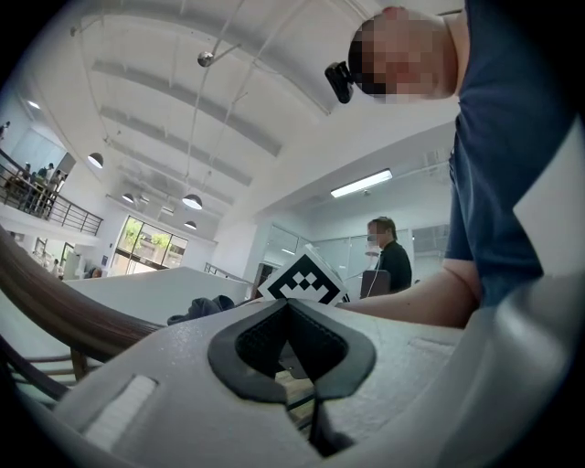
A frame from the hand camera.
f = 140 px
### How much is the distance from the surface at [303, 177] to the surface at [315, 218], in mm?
2571 millimeters

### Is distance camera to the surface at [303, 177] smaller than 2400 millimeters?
Yes

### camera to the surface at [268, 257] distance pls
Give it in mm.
3871 millimeters

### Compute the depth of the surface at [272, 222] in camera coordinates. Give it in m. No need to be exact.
3.29 meters

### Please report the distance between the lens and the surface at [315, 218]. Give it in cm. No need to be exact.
408 centimeters

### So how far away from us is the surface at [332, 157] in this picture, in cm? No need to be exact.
129 centimeters

